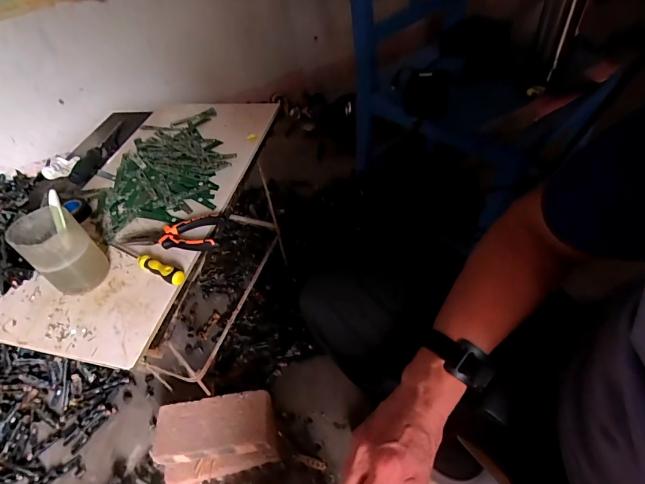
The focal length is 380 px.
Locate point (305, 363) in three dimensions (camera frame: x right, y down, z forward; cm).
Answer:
(-4.0, 27.6, 85.4)

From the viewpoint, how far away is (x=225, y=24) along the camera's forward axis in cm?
121.8

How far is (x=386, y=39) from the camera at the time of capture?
0.848 m

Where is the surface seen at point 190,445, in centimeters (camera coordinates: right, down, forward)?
(-24.2, 37.2, 67.4)

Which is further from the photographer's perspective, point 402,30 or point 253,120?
point 402,30

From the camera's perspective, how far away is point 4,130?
1.162 metres

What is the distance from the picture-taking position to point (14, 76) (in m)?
1.081

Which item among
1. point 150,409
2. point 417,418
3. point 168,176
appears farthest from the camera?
point 150,409

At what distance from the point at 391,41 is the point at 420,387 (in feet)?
2.538

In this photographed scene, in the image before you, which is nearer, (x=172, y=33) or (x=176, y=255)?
(x=176, y=255)

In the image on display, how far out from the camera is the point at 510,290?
376 millimetres

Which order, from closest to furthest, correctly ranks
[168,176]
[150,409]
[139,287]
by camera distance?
[139,287] < [168,176] < [150,409]

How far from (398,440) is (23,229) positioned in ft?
1.627

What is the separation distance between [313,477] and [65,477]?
501 mm

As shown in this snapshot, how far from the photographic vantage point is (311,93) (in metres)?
1.325

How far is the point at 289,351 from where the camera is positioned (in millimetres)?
861

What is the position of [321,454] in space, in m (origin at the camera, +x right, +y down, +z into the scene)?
(-0.004, 0.411, 0.730)

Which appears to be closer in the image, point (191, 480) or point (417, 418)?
point (417, 418)

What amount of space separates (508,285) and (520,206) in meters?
0.077

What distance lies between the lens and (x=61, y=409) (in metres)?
0.813

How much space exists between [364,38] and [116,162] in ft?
1.865

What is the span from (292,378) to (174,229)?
458 millimetres

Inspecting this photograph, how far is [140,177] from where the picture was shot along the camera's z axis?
62.7cm
